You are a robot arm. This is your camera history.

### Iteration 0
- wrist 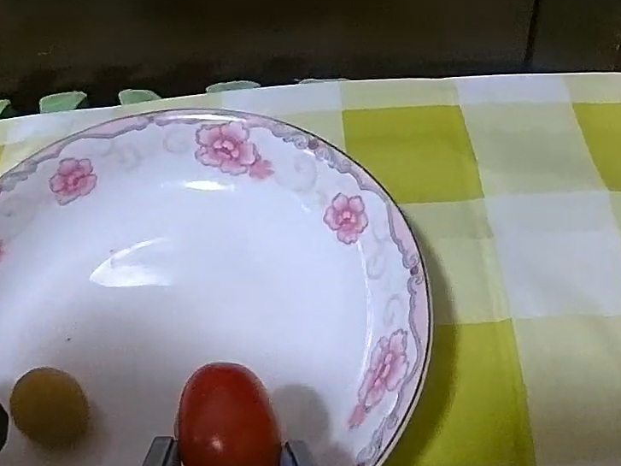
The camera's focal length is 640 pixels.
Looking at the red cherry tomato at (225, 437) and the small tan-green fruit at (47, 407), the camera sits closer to the red cherry tomato.

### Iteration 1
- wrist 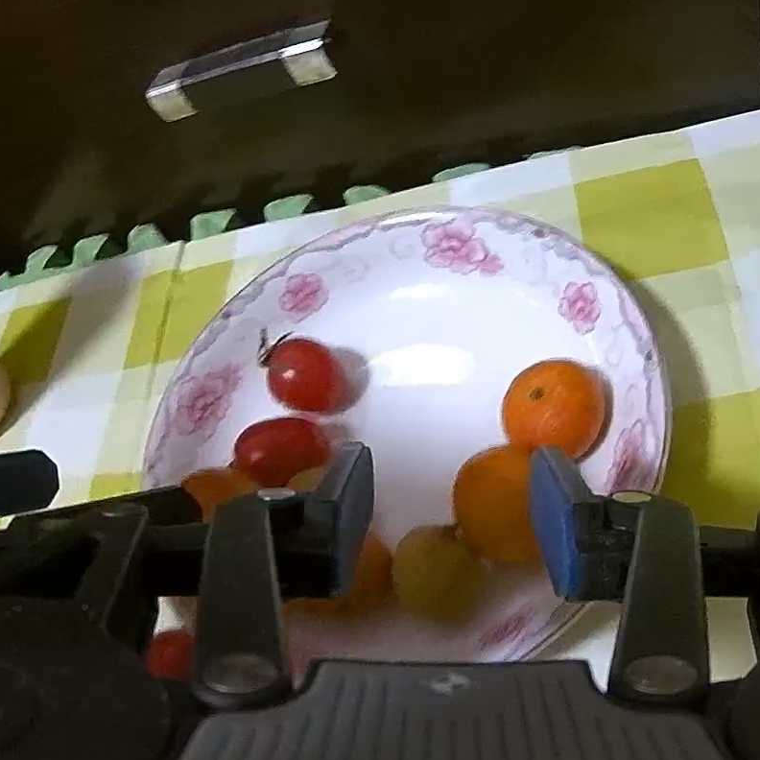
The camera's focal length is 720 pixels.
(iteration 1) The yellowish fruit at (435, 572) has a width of 2.7 cm.
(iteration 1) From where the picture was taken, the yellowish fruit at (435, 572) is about 19.1 cm away.
